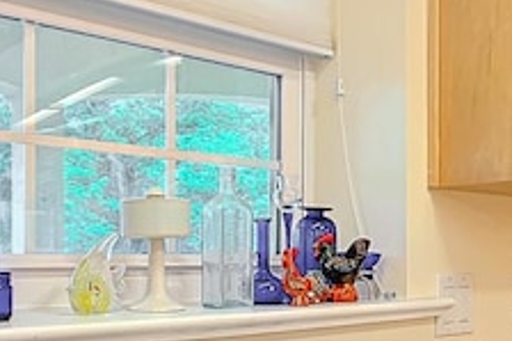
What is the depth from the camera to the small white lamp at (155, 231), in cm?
108.4
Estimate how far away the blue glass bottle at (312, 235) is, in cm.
133.8
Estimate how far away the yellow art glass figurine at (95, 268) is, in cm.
107.9
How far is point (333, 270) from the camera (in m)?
1.273
